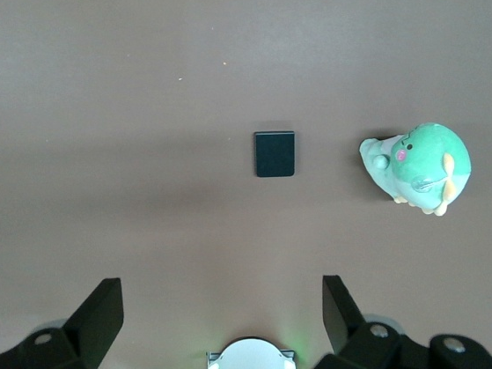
Q: How far away from the viewer does the green plush dinosaur sit?
A) 46.8 cm
B) 28.1 cm
A: A) 46.8 cm
Q: lateral offset of the green plush dinosaur from the gripper fingers?
A) 25.3 cm to the left
B) 25.3 cm to the right
A: B) 25.3 cm to the right
Q: From the hand camera, give the green plush dinosaur's vertical offset from the gripper centerline.
A: 1.2 cm up
